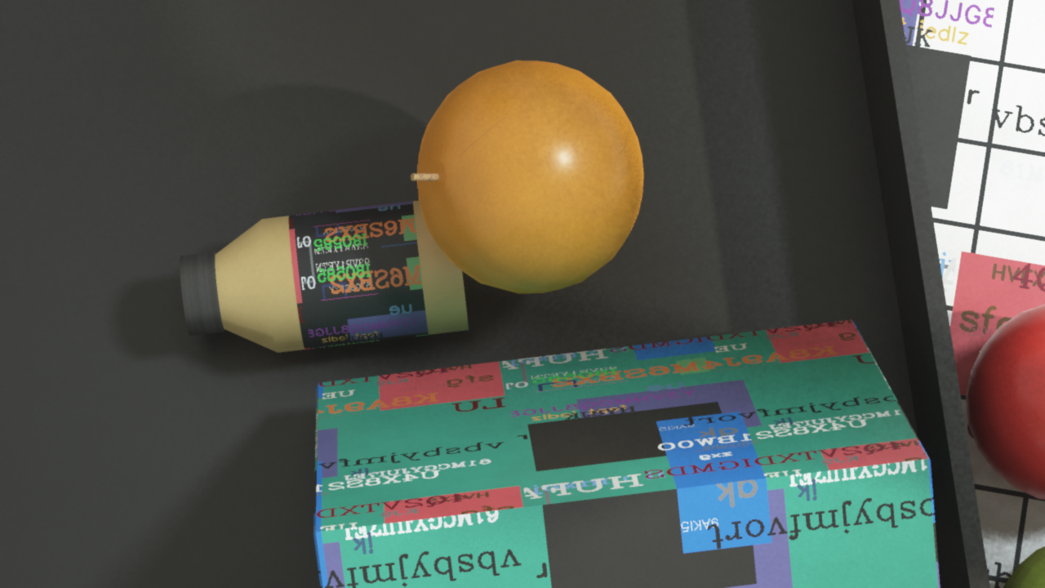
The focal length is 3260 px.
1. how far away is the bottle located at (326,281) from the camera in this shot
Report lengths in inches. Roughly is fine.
47 inches
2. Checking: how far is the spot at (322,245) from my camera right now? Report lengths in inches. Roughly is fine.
47 inches
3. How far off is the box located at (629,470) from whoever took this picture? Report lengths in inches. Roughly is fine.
42 inches
